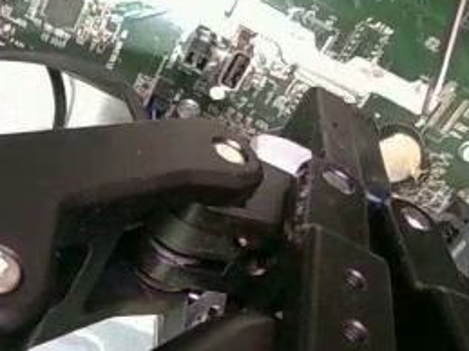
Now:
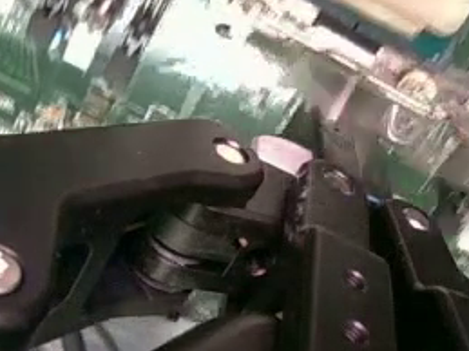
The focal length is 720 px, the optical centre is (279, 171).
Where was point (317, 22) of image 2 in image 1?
out of view
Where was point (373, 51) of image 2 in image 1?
out of view
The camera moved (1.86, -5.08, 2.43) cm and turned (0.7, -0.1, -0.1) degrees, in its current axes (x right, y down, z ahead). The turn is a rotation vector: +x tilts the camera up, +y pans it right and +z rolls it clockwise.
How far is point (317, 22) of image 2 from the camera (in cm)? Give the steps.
Same point in image 1: out of view, so can't triangulate
Estimated depth ≈ 18.1 cm
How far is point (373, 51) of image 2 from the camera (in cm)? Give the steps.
Same point in image 1: out of view, so can't triangulate
Estimated depth ≈ 18.4 cm
